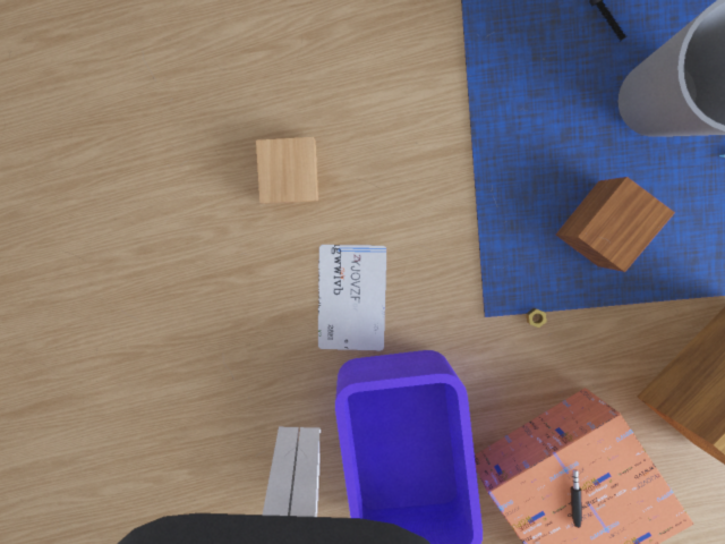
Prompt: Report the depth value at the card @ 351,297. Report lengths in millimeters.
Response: The camera is 395 millimeters from the card @ 351,297.

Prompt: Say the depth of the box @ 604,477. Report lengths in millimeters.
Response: Around 362 millimeters.

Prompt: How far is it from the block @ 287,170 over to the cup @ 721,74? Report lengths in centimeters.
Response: Somewhere around 30.8 centimeters.

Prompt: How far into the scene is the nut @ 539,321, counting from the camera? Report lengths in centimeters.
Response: Looks like 39.6 centimeters.

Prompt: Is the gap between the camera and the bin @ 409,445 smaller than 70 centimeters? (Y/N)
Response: Y

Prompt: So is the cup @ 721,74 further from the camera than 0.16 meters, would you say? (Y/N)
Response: Y

